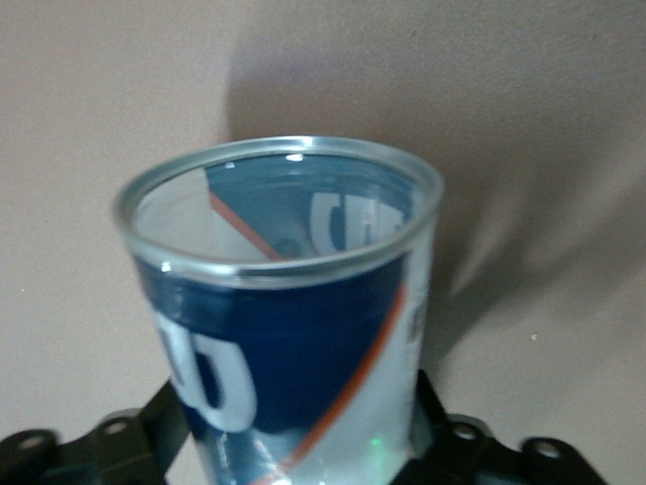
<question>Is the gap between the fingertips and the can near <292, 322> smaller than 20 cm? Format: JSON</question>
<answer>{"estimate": true}</answer>
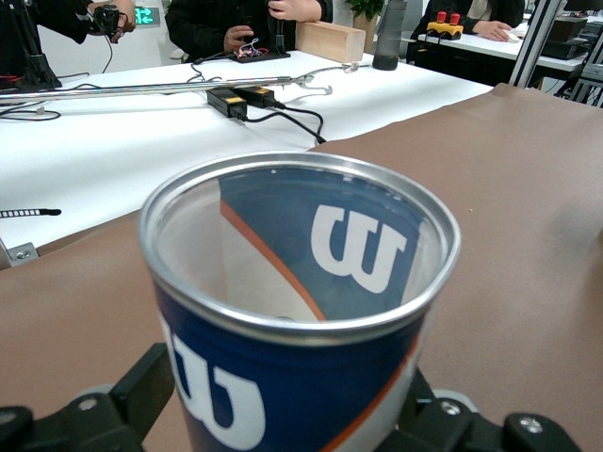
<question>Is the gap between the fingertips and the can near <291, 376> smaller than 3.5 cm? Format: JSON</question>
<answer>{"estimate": false}</answer>
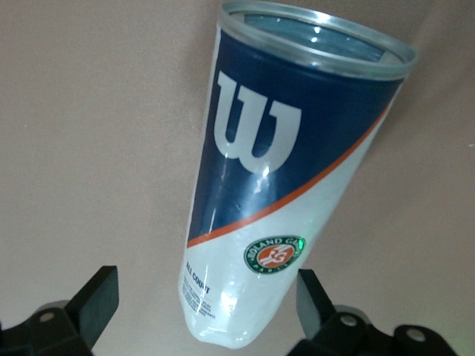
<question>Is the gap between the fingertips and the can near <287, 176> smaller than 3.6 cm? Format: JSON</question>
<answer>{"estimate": false}</answer>
